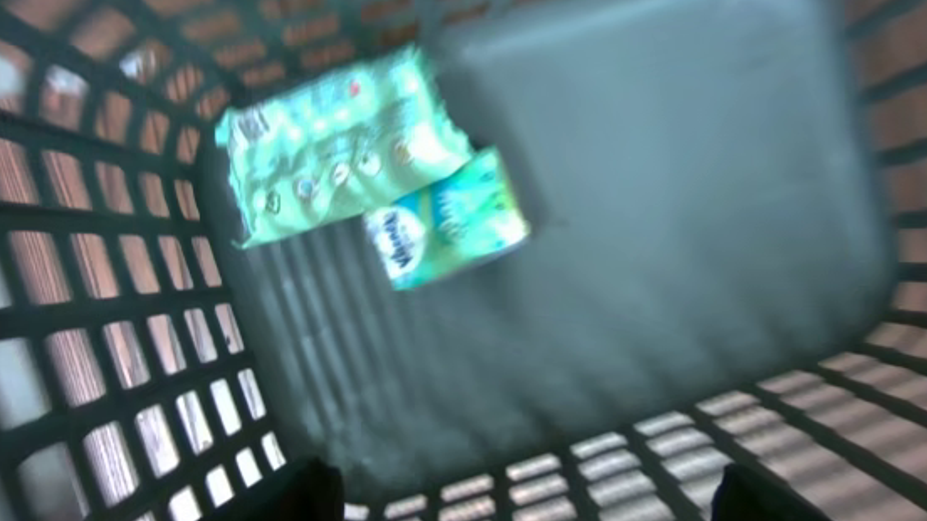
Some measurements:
The lateral offset of the dark basket seen at x=926, y=431 from the gripper fingertips is 16.1 centimetres to the right.
Along the gripper's pointing direction, the dark basket seen at x=926, y=431 lies ahead of the fingertips by 10.0 centimetres.
